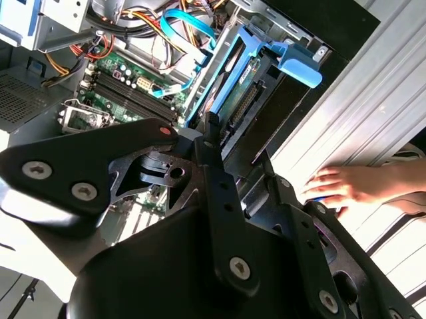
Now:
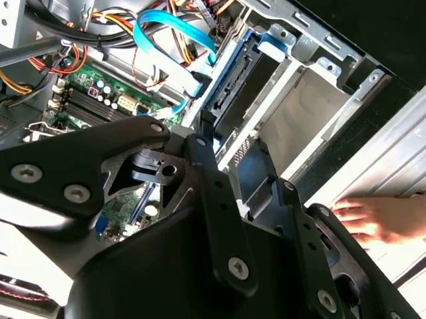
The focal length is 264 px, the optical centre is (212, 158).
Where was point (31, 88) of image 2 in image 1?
[68, 70]
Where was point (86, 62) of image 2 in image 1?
[112, 50]
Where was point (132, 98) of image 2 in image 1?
[148, 79]
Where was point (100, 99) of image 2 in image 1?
[123, 80]
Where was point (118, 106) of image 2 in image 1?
[136, 86]
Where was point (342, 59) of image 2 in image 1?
[299, 39]
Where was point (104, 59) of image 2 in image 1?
[126, 48]
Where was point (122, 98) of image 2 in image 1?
[140, 79]
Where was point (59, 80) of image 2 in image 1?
[89, 64]
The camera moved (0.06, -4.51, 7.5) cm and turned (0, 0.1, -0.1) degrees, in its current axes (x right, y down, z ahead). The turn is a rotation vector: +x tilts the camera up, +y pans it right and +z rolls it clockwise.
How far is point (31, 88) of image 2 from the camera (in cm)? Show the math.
Same point in image 1: (68, 70)
Lens distortion: small
With the camera's turn undone = (68, 70) rotated by (0, -0.1, 0.1) degrees = (68, 70)
Parallax in x = 68 - 31 = 37 px
Pixels from centre = 68 - 212 = -144 px
Depth = (focal length × move right - pixels from centre × move ahead) / parallax = (264 × 0.06 - (-144) × 7.5) / 37 = (15.84 - (-1080)) / 37 = 1095.84 / 37 = 29.6 cm
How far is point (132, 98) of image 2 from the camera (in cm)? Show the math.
Same point in image 1: (148, 79)
Lens distortion: small
With the camera's turn undone = (148, 79) rotated by (0, -0.1, 0.1) degrees = (148, 79)
Parallax in y = 79 - 98 = -19 px
Pixels from centre = 79 - 158 = -79 px
Depth = (focal length × move down - pixels from centre × move ahead) / parallax = (264 × (-4.51) - (-79) × 7.5) / (-19) = (-1190.64 - (-592.5)) / (-19) = -598.14 / (-19) = 31.5 cm
